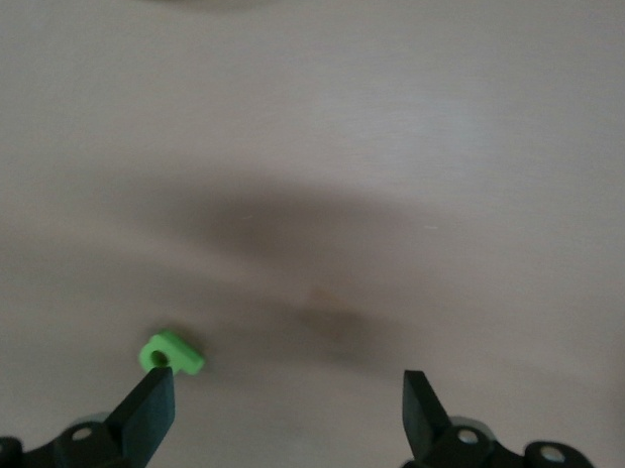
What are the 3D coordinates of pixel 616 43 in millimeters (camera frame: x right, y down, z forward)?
(149, -93, 189)

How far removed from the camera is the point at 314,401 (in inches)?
9.06

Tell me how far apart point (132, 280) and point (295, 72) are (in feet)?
0.485

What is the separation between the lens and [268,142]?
208 millimetres

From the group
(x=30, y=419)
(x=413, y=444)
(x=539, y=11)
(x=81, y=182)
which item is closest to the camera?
(x=413, y=444)

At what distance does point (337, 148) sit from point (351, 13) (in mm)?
67

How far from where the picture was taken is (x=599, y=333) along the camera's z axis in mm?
212

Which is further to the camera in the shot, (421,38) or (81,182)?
(81,182)

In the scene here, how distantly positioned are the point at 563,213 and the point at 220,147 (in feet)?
0.609

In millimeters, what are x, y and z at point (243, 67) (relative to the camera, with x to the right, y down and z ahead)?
(-36, -87, 203)

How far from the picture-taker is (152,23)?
20.2 centimetres

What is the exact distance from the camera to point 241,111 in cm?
20.6

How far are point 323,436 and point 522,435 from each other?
11.7 cm

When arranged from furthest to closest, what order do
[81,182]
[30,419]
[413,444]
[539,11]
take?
[30,419]
[81,182]
[539,11]
[413,444]

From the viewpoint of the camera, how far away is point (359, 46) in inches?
7.76

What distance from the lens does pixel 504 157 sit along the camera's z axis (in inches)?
7.90

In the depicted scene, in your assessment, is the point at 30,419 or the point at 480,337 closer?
the point at 480,337

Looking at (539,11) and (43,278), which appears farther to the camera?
(43,278)

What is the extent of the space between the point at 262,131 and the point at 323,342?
0.122 meters

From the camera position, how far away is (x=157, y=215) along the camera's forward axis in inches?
8.59

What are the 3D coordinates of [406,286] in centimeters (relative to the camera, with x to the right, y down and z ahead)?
(5.2, 2.9, 21.5)

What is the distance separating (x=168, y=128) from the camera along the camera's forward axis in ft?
0.690

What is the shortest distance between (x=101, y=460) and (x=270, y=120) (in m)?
0.163
